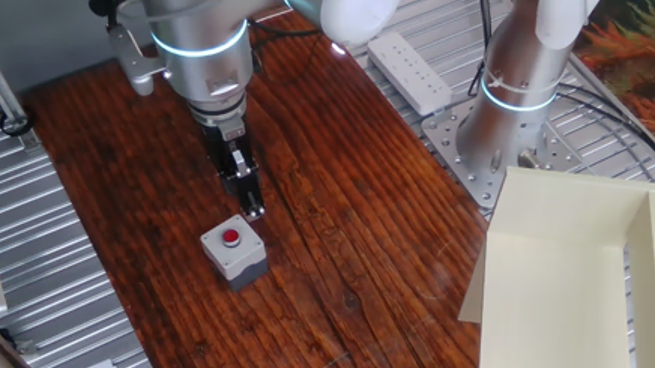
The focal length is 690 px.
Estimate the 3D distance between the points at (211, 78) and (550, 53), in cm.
52.6
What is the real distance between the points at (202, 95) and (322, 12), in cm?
18.3
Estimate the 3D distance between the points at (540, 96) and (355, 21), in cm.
52.3
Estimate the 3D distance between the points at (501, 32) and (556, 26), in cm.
10.0
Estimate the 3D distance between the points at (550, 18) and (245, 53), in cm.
43.7
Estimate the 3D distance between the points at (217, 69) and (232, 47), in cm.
2.9
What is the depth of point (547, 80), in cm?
106.2
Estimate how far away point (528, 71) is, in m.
1.04
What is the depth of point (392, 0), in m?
0.68
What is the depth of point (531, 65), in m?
1.03
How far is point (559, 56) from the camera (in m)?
1.03
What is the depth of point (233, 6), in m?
0.69
